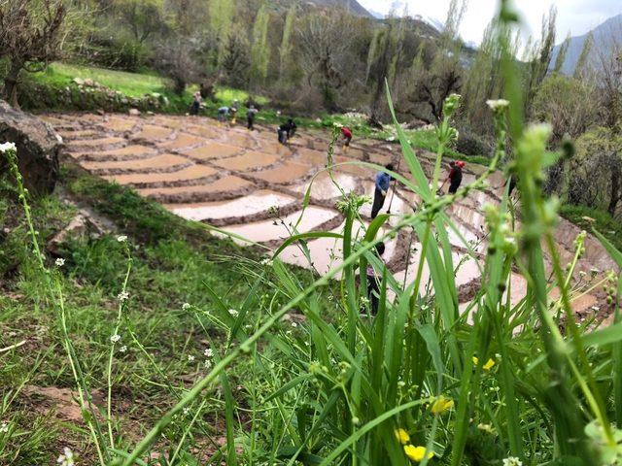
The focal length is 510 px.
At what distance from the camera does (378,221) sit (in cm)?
100

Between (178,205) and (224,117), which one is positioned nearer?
(178,205)

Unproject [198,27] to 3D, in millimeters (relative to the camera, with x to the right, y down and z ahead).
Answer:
(-8064, -14766, 36688)

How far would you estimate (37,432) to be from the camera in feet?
5.67

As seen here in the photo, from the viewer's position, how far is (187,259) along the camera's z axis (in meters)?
5.71

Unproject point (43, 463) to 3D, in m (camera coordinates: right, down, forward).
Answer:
(-0.85, 0.74, 1.63)

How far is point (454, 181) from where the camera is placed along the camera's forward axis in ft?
33.2

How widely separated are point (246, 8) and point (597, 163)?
40.4m

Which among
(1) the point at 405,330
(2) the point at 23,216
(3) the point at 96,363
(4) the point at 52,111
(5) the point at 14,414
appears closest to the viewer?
(1) the point at 405,330

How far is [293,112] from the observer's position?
26.6m

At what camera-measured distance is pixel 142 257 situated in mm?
5492

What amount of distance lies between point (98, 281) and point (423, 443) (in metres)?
3.72

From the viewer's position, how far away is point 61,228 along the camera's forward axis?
4945 mm

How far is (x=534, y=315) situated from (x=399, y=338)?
610mm

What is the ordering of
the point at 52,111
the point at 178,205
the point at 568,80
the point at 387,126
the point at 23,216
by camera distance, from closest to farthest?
the point at 23,216, the point at 178,205, the point at 52,111, the point at 568,80, the point at 387,126

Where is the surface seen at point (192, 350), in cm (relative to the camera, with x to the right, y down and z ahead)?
(-79, 79, 341)

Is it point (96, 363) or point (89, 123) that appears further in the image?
point (89, 123)

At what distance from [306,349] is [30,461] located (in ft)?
3.37

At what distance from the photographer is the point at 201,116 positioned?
69.6ft

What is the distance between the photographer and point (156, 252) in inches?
225

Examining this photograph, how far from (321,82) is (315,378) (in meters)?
32.8

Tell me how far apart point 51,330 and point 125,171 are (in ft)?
27.9

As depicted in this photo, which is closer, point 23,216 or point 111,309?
point 111,309
